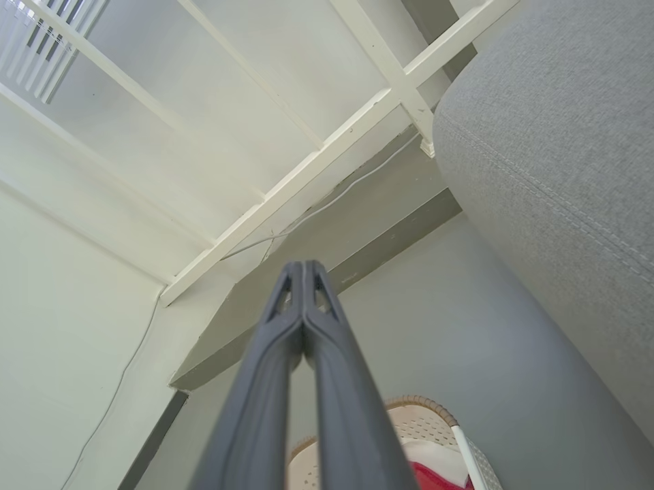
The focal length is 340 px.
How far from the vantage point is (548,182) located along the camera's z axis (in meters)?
0.239

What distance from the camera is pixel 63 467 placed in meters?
0.775

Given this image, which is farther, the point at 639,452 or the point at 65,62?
the point at 65,62

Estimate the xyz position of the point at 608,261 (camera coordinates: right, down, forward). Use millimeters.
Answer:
(155, 9, 196)

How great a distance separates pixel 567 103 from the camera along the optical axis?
9.55 inches

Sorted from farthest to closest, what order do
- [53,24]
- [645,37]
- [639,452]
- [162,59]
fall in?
[162,59] → [53,24] → [639,452] → [645,37]

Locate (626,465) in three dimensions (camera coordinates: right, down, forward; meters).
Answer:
(0.306, 0.225, 0.351)

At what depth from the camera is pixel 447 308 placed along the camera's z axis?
59.8 cm

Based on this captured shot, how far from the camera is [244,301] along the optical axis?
96.2cm

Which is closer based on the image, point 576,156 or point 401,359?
point 576,156

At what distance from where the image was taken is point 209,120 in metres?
0.881

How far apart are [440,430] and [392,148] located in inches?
26.97

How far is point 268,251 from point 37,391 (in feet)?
2.336

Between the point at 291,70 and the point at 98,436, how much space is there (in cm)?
111.3

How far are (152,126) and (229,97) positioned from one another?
0.233m

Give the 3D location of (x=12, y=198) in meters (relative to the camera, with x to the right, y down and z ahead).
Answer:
(-0.756, -0.113, 0.705)

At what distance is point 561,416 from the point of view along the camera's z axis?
0.411 m

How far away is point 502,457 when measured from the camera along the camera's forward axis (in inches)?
16.57

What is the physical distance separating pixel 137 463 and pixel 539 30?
125.6 cm

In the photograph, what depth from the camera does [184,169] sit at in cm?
94.6

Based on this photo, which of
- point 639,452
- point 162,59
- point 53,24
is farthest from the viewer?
point 162,59

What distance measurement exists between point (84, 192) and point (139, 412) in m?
0.644

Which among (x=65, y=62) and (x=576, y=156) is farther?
(x=65, y=62)
